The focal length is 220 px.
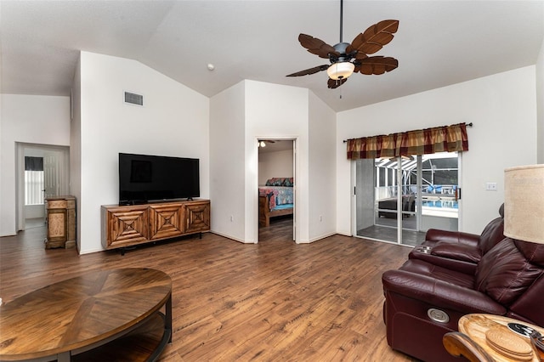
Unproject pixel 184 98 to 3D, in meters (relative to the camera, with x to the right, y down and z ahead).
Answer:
(-1.95, -1.82, 4.92)

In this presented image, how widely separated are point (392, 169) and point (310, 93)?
2.38m

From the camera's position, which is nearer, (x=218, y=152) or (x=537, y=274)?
(x=537, y=274)

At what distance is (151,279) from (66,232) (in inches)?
140

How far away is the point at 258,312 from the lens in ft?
6.93

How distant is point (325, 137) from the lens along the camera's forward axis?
16.0 ft

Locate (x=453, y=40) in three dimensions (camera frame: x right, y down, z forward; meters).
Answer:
(2.25, -1.74, 2.75)

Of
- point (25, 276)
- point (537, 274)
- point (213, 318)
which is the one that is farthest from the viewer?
point (25, 276)

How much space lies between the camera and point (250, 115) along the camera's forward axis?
4.32m

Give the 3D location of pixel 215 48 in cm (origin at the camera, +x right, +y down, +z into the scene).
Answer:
(-90, -211, 353)

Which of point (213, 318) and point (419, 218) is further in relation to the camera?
point (419, 218)

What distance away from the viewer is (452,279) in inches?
74.2

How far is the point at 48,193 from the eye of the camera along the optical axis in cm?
607

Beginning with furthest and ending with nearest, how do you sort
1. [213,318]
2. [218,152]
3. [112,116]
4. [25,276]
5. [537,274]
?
[218,152], [112,116], [25,276], [213,318], [537,274]

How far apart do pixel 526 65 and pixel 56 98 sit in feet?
29.1

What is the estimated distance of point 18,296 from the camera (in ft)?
7.80

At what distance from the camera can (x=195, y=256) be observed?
11.9 feet

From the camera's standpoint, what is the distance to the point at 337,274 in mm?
2957

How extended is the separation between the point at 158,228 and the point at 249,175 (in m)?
1.91

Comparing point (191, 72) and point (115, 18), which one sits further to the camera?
point (191, 72)

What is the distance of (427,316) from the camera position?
144 centimetres

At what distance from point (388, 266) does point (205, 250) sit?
9.70 feet

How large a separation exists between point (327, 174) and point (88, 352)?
4381 millimetres
